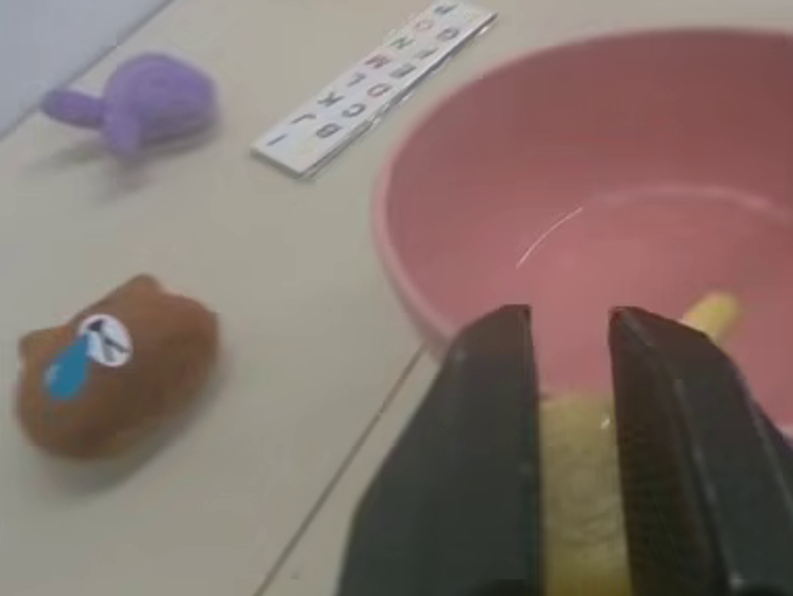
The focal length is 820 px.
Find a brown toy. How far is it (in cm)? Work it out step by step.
Pixel: (117, 369)
Opposite edges: (86, 310), (151, 434)
Apparent size = sqrt((151 - 86)^2 + (434 - 310)^2) = 140 px
Actual size: about 6.6 cm
Distance from the camera = focal length * actual size / apparent size = 820 * 6.6 / 140 = 38.7 cm
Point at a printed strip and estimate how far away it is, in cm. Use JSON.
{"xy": [375, 86], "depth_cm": 54.3}
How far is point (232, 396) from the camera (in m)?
0.404
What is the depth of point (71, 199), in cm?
52.9
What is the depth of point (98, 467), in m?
0.389
